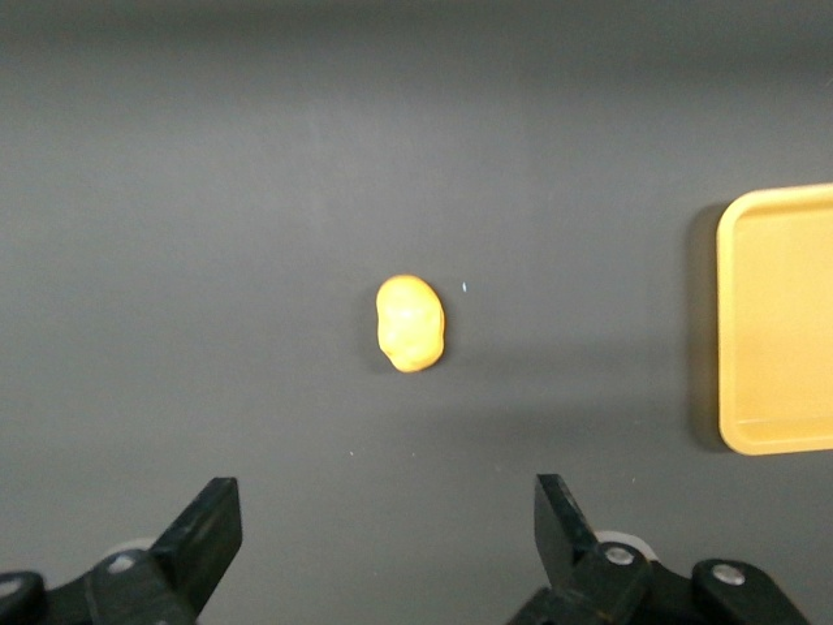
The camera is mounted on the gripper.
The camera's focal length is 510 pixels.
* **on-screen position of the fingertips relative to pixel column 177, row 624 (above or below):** above
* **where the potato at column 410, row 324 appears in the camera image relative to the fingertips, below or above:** above
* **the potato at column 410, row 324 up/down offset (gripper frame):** up 1 inch
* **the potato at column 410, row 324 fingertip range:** 13 inches
